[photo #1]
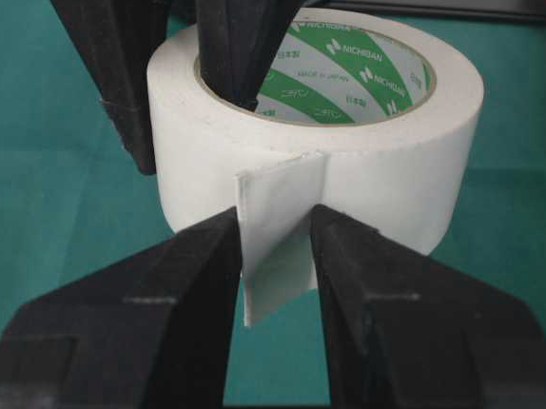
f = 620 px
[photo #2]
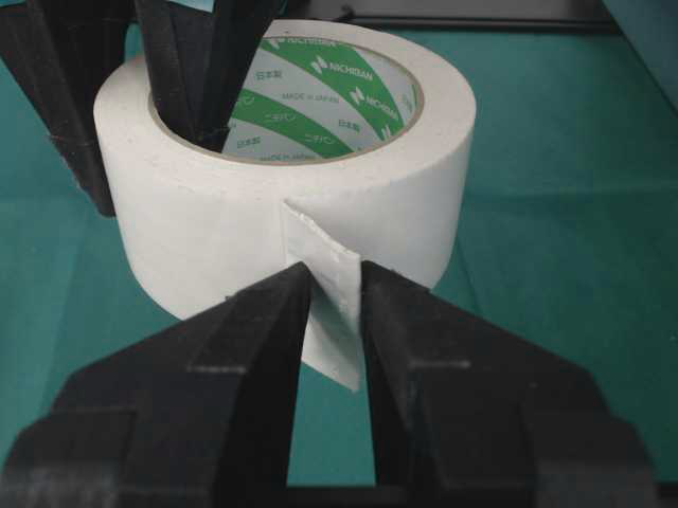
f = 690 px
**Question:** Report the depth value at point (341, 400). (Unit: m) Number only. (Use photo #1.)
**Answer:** 0.118

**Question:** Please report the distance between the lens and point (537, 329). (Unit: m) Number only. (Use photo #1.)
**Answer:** 0.081

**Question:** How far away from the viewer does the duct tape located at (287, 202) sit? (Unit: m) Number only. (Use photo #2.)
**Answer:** 0.151

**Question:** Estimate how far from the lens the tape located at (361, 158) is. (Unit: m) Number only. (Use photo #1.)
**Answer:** 0.147

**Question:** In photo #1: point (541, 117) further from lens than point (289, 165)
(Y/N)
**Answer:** Y.

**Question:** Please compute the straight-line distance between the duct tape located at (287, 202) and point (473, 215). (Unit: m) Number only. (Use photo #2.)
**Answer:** 0.337

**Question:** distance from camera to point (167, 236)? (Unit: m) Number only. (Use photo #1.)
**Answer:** 0.415

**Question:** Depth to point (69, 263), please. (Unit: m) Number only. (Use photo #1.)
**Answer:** 0.394

